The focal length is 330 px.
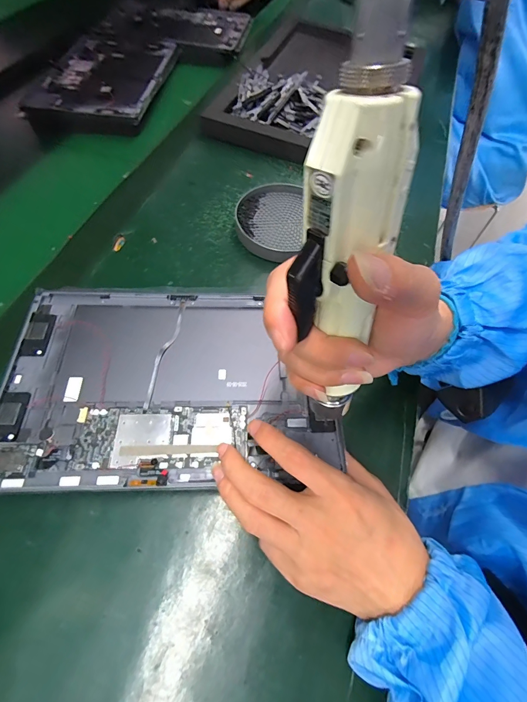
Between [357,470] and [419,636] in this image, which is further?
[357,470]

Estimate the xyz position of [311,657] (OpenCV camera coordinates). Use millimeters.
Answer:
(30, 193, 209)

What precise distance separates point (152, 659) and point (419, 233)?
0.46 metres

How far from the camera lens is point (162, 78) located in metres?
0.52

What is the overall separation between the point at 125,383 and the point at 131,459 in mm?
63

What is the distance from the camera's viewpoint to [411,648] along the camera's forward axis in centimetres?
18.1

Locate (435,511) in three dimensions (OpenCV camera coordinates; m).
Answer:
(0.152, 0.142, 0.293)

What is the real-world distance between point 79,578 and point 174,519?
6.8 centimetres

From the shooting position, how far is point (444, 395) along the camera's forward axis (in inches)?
10.10

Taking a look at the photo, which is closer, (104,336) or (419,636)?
(419,636)

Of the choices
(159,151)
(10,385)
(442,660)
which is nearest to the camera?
(442,660)

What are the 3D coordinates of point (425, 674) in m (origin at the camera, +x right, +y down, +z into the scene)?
(0.083, 0.166, 0.171)

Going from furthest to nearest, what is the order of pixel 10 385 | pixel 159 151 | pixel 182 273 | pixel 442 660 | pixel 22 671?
pixel 159 151 > pixel 182 273 > pixel 10 385 > pixel 22 671 > pixel 442 660

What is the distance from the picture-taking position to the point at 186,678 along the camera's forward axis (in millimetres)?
200

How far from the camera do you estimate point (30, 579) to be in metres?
0.22

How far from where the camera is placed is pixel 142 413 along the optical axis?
25.1 centimetres

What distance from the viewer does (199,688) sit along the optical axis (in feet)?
0.65

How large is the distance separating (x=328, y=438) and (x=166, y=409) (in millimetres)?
125

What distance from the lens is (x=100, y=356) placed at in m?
0.28

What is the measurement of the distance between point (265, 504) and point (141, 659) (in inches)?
5.01

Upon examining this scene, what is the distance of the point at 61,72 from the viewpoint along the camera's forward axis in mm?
509

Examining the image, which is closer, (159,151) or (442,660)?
(442,660)

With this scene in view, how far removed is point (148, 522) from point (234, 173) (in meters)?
0.41
